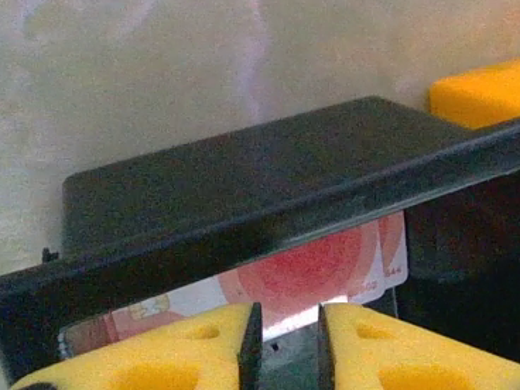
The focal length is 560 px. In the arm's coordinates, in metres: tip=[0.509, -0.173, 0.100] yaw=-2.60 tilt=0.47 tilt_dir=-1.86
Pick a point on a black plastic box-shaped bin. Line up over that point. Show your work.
Black plastic box-shaped bin: pixel (491, 199)
Where the gripper would land: (196, 166)
Offset right in the picture ≈ 0.063 m
Offset up in the picture ≈ 0.002 m
Picture right, in the arm's axes = (cos(yaw), sin(yaw)) = (cos(-2.60), sin(-2.60)) = (-0.857, -0.516)
Picture up, in the arm's axes = (-sin(yaw), cos(yaw)) = (0.516, -0.857)
Move = offset right × picture right + offset up × picture up = 0.063 × (-0.857, -0.516) + 0.002 × (0.516, -0.857) = (-0.053, -0.034) m
New position = tip + move = (0.509, -0.173) + (-0.053, -0.034) = (0.456, -0.207) m
Distance to move = √((-0.053)² + (-0.034)²) = 0.063 m
Lined up before the move (within 0.02 m)? 0.063 ≥ 0.02, so no
